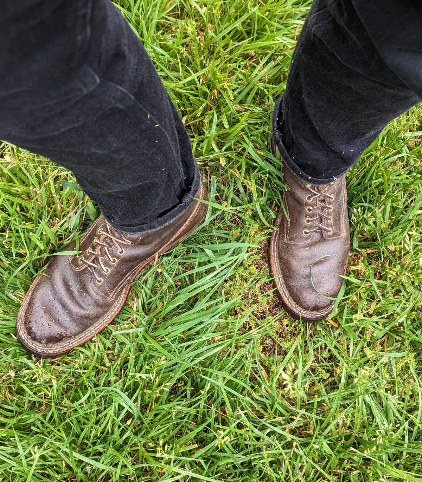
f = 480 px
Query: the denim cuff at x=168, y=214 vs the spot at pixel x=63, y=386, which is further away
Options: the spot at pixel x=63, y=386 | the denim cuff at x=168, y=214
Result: the spot at pixel x=63, y=386
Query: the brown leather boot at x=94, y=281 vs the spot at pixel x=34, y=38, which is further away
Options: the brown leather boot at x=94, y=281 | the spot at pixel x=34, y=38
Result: the brown leather boot at x=94, y=281
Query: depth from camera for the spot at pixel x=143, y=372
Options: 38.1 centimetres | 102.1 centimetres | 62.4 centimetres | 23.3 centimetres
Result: 62.4 centimetres
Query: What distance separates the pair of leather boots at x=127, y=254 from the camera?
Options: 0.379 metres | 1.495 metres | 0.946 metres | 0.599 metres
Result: 0.599 metres
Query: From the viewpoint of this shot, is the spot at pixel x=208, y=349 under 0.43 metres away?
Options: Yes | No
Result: No
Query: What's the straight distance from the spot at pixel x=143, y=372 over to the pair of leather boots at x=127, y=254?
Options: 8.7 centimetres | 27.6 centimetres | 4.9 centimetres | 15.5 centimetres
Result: 15.5 centimetres
